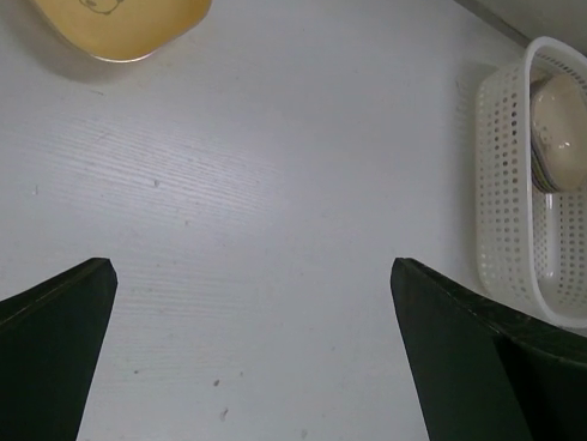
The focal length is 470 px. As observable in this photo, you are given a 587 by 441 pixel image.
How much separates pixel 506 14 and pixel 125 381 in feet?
2.31

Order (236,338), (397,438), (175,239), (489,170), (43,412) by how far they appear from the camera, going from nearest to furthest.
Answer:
(43,412) < (175,239) < (236,338) < (397,438) < (489,170)

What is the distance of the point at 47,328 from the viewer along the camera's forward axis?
0.10 metres

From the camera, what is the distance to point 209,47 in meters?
0.40

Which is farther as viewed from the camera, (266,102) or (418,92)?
(418,92)

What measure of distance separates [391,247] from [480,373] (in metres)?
0.43

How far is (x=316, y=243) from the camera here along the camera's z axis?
0.46 meters

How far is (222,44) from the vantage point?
413mm

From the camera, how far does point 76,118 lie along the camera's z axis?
335 mm

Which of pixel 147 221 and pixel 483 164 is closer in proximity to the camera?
pixel 147 221

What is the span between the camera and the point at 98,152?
343mm

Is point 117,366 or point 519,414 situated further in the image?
point 117,366

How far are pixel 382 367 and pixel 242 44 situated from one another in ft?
1.15

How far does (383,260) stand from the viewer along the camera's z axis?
51.0cm

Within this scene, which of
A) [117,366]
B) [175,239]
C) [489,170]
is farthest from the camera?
[489,170]

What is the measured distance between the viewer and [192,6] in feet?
1.22

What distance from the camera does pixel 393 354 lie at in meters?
0.51

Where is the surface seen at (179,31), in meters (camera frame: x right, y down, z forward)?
(-0.089, -0.146, 0.355)

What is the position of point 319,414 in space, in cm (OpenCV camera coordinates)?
(2.4, 18.3, 44.4)

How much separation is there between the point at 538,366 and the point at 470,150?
1.929 feet

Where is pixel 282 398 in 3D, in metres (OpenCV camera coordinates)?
(-0.011, 0.160, 0.422)

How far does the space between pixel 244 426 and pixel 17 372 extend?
1.114ft

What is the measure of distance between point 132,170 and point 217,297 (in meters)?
0.12
